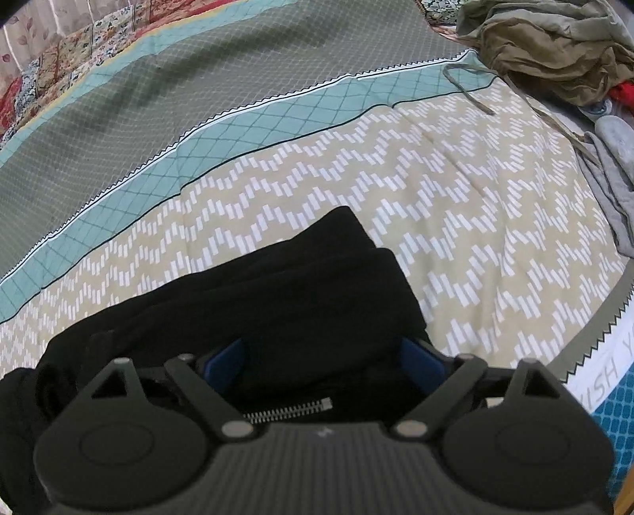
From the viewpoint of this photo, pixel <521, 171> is 18.1 cm away.
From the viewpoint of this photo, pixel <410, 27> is 31.3 cm away.
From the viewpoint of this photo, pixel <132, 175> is 26.0 cm away.
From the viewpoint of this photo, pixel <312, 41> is 32.0 cm away.
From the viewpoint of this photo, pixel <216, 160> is 23.5 cm away.
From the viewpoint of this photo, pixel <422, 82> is 25.3 cm away.
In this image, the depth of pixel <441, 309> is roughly 15.0 cm.
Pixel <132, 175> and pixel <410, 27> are 42.8 cm apart.
